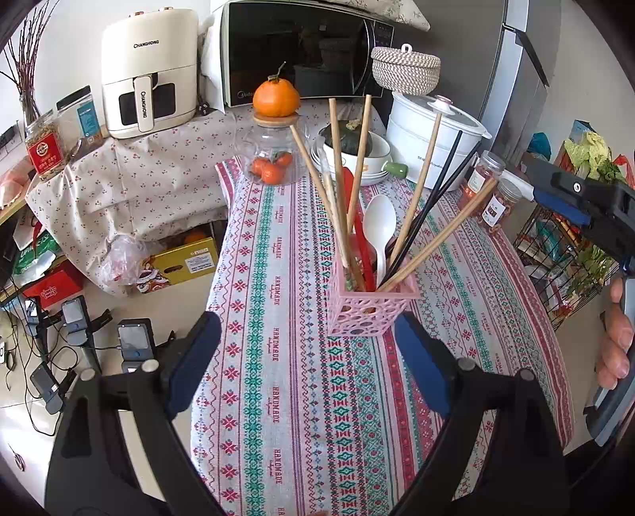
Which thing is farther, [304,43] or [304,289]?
[304,43]

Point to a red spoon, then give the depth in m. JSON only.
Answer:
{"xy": [359, 234], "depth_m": 0.240}

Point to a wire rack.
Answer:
(564, 254)

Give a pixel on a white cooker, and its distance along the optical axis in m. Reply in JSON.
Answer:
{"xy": [410, 135], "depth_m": 0.426}

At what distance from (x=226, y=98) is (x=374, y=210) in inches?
16.08

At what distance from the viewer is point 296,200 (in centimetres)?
42.2

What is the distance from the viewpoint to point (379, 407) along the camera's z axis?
21.5 cm

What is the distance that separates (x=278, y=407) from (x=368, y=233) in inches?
7.90

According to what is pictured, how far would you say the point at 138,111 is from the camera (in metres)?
0.321

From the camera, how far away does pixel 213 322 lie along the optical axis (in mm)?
95

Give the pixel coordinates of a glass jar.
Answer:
(274, 159)

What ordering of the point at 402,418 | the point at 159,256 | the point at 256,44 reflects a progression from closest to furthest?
the point at 402,418
the point at 256,44
the point at 159,256

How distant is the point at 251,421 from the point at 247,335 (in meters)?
0.100

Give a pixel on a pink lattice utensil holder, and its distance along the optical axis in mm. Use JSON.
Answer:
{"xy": [373, 308], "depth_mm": 229}

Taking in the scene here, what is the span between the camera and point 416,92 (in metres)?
0.426

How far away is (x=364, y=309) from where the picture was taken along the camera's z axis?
22.2 cm

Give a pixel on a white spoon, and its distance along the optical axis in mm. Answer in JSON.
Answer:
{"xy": [380, 222], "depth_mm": 231}

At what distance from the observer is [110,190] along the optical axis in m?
0.394

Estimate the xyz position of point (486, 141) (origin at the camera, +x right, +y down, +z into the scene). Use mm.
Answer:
(525, -316, 515)

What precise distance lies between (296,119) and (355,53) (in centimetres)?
30.5

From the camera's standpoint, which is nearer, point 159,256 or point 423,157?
point 423,157

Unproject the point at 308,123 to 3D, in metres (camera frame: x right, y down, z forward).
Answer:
(0.006, -0.342, 0.598)

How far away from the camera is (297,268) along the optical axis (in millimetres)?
330
